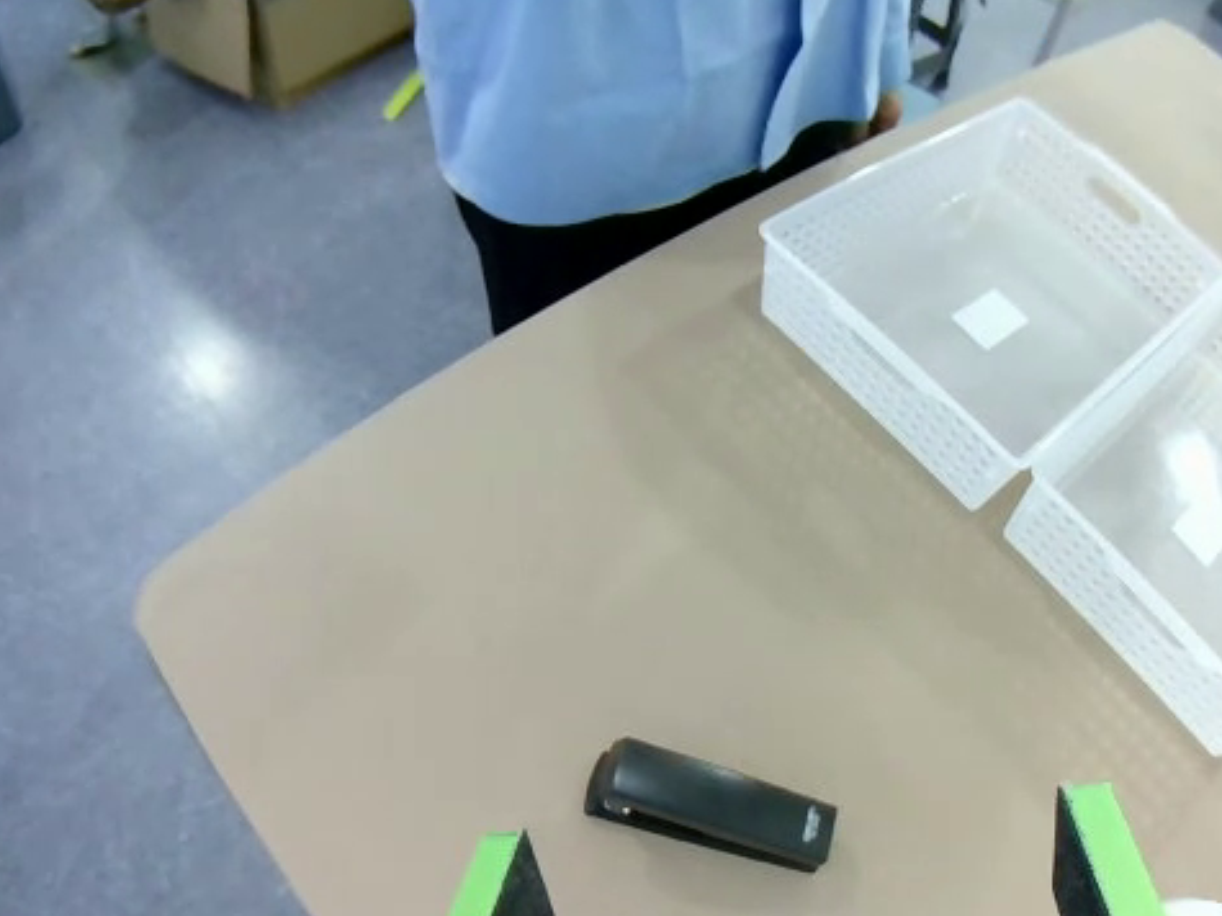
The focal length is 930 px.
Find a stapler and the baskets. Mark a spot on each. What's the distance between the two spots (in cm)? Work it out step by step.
Stapler: pixel (713, 809), depth: about 41.3 cm
Baskets: pixel (893, 400), depth: about 54.4 cm
Difference across the image: about 23.4 cm
Depth difference = 54.4 - 41.3 = 13.1 cm
Straight-line distance = sqrt(difference across the image^2 + depth difference^2) = sqrt(23.4^2 + 13.1^2) = 26.8 cm
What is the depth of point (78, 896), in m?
1.131
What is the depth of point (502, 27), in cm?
51.2
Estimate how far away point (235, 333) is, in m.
1.606
